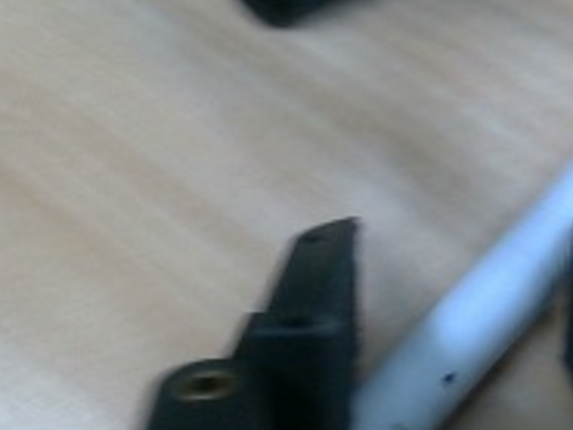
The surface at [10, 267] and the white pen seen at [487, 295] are 8.4 cm apart.
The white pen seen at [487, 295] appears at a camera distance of 10.2 cm.
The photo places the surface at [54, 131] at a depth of 14.1 cm.
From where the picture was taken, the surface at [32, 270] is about 12.8 cm away.
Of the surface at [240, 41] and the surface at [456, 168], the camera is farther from the surface at [240, 41].
